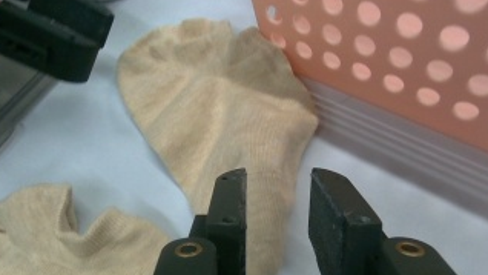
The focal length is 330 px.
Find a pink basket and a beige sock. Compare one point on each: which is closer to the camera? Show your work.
Pink basket: pixel (462, 60), depth ≈ 11.5 cm
Beige sock: pixel (215, 96), depth ≈ 17.8 cm
Depths: 11.5 < 17.8
Closer: pink basket
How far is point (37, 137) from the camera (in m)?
0.199
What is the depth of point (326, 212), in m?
0.083
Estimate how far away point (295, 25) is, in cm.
15.0
